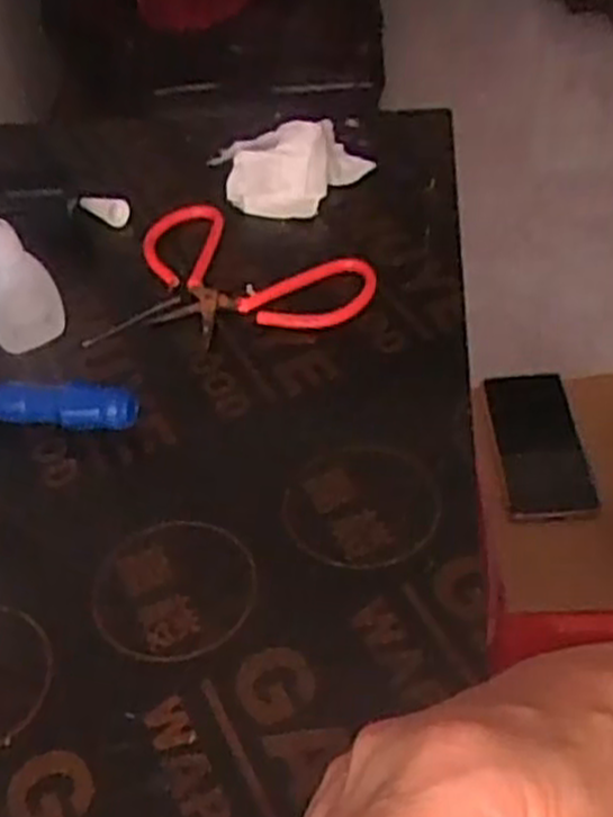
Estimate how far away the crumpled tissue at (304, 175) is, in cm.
50.5
